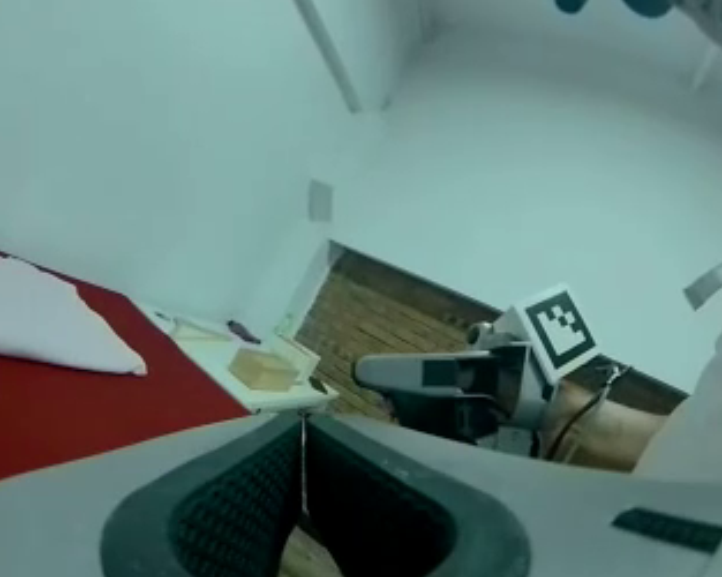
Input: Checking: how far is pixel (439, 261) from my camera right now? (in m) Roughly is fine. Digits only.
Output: 1.7
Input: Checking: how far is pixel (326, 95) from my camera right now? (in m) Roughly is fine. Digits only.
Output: 1.6
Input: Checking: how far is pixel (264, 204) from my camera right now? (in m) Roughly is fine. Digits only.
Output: 1.5
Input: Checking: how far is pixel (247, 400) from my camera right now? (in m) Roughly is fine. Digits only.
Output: 0.9
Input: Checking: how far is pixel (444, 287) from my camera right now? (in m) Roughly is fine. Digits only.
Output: 1.6
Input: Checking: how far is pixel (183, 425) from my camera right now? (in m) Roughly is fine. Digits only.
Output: 0.6
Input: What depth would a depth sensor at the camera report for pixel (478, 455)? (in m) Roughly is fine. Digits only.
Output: 0.1
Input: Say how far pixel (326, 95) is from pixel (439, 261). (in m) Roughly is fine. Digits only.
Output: 1.0
